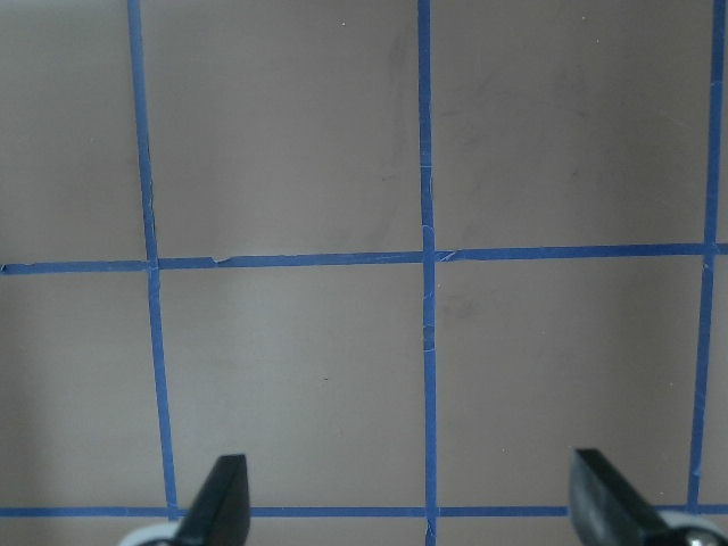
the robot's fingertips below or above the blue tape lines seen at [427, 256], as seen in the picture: Below.
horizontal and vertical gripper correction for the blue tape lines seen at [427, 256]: 0.04 meters right, then 0.04 meters up.
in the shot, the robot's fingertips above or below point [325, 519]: Above.
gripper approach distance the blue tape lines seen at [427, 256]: 0.30 meters.
